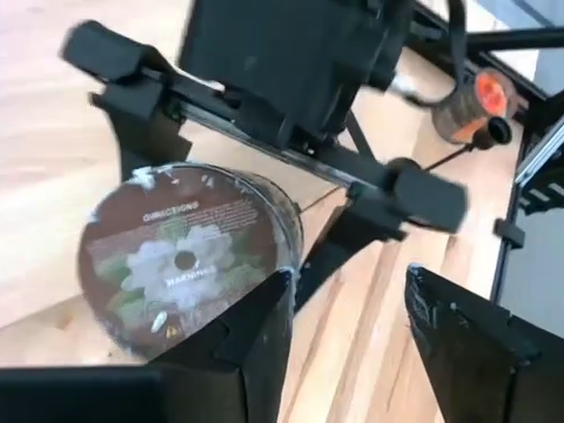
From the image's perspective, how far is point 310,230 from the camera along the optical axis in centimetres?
45.9

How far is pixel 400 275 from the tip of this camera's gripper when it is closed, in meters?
0.402

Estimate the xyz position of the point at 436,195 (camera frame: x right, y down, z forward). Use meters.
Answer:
(0.063, -0.006, 0.150)

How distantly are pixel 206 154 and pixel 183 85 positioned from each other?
0.405ft

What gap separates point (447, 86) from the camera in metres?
0.584

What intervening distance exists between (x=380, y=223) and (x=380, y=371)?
13.83 inches

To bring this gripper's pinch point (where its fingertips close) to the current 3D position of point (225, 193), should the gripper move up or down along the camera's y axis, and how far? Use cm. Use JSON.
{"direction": "up", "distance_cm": 2.7}

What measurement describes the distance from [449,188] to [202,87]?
117mm

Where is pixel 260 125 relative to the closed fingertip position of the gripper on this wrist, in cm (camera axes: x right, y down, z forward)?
(-2.7, -5.6, 5.1)

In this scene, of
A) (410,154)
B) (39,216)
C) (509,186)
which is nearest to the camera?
(39,216)

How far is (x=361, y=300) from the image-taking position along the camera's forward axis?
45.8cm

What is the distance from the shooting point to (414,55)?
57.7cm

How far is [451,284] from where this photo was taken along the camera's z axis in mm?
89

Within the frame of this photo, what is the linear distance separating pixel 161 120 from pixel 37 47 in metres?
0.168

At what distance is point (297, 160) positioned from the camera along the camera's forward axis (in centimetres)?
17.7

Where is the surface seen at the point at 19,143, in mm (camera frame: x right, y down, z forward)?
(-168, -43, 256)

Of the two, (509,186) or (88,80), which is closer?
(88,80)

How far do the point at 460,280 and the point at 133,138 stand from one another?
47.5 centimetres

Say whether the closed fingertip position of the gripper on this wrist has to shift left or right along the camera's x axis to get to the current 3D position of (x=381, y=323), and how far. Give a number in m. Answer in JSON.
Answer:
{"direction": "right", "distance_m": 0.104}

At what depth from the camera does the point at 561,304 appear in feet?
5.414

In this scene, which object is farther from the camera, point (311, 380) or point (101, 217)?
point (311, 380)

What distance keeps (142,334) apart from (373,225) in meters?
0.100

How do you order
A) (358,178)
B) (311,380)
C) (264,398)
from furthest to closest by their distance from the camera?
(311,380)
(358,178)
(264,398)

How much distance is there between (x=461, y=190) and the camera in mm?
150

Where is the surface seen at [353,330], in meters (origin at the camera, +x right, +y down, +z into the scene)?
(0.085, 0.142, 0.445)

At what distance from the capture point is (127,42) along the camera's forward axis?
0.524 feet
